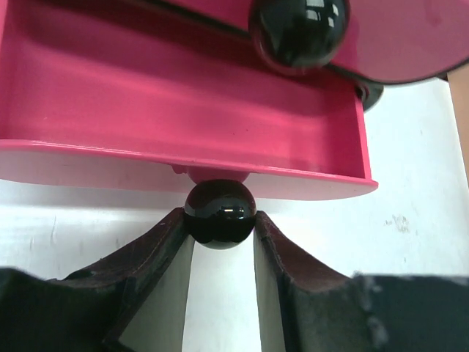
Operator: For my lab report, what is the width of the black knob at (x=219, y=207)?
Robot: That'd be about 3.0 cm.
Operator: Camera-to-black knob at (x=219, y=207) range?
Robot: The depth is 13.1 cm.
